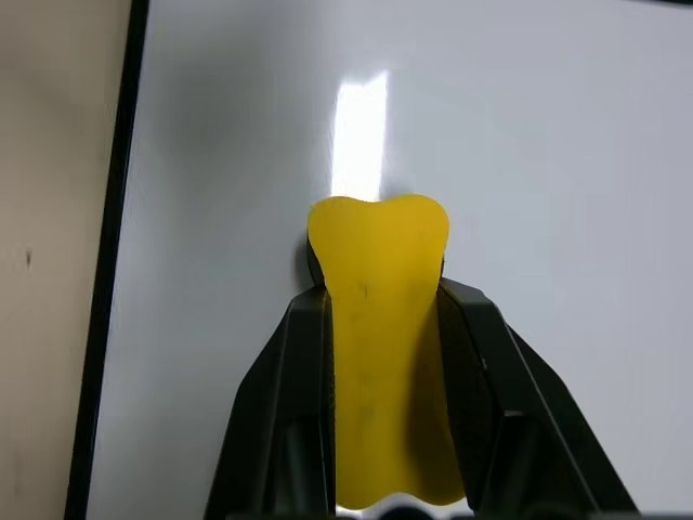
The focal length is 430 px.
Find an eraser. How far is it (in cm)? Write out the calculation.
Location: (383, 325)
Edges: (377, 202), (393, 491)
Apparent size = √((393 − 377)² + (491 − 202)²) = 289 px
Real size ≈ 6.1 cm
Distance = focal length × real size ÷ apparent size = 430 × 6.1 ÷ 289 = 9.1 cm
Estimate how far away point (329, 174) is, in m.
0.123
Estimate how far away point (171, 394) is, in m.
0.108
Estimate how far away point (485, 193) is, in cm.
13.1
